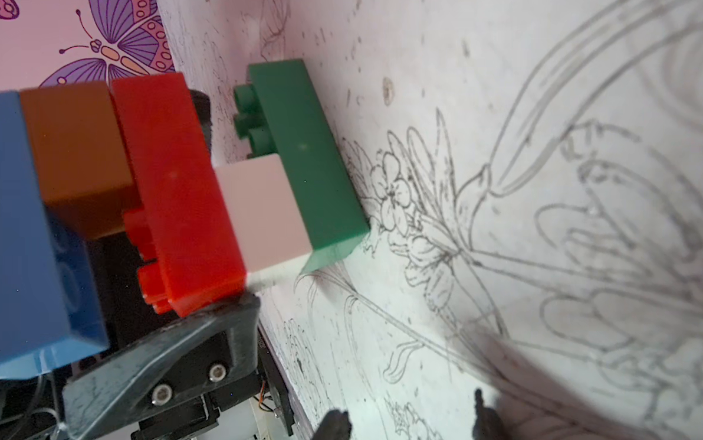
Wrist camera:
pixel column 101, row 344 range from camera (centimeters): 12.1
deeper of pixel column 319, row 326 and pixel column 416, row 389: pixel column 319, row 326
range pixel column 405, row 364 to pixel column 154, row 46 (centimeters): 69.9
